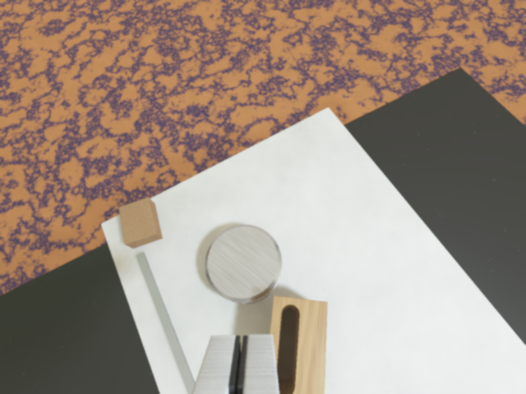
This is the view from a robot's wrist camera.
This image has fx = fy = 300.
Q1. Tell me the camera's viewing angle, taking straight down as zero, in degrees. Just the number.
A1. 23

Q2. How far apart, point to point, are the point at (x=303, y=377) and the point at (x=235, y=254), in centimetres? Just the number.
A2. 13

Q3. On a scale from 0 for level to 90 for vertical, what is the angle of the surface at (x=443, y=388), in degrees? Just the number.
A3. 0

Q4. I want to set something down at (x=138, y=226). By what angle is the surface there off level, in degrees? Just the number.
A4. 0

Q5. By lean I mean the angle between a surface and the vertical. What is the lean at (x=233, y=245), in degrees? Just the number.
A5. 90

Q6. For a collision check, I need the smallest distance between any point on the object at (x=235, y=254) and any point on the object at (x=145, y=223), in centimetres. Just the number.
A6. 7

